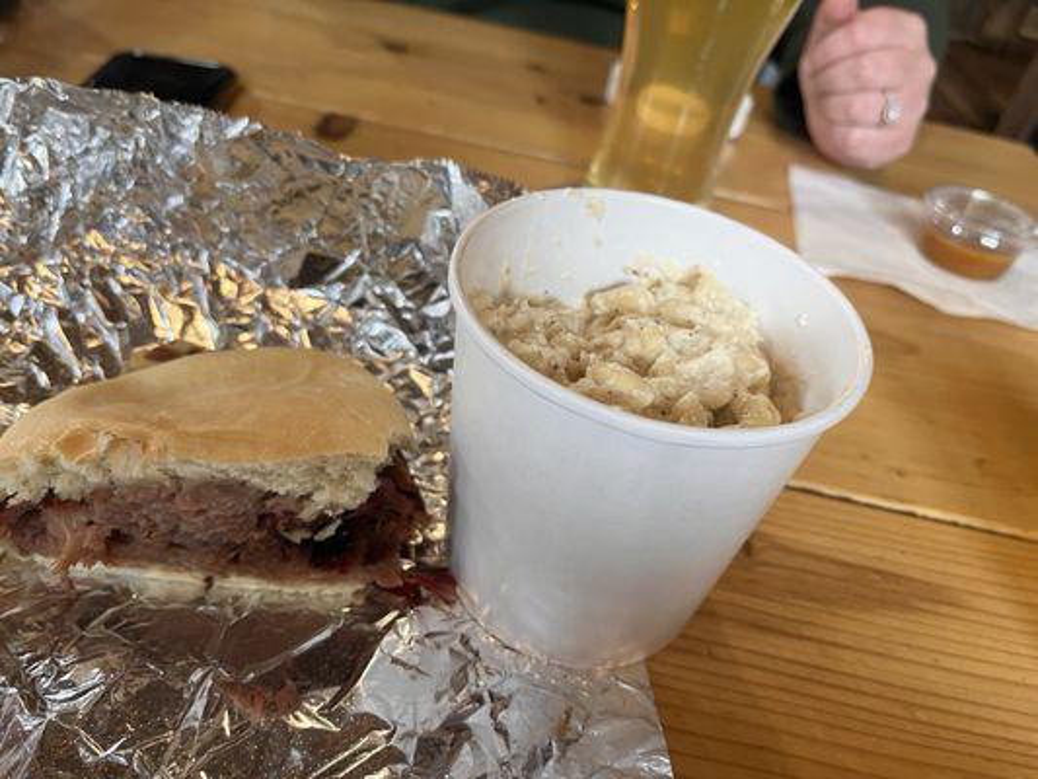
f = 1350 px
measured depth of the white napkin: 56.0 centimetres
